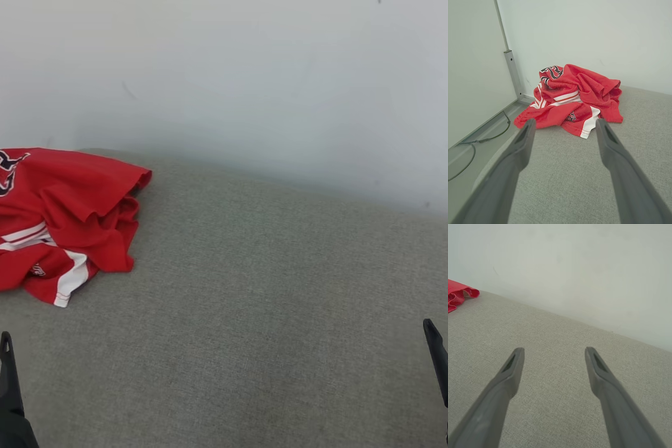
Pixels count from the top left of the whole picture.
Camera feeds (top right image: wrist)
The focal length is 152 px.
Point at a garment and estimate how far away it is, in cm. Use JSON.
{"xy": [573, 96], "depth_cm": 34.0}
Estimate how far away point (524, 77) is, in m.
0.876
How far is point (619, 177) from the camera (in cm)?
6.6
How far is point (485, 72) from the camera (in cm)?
69.9
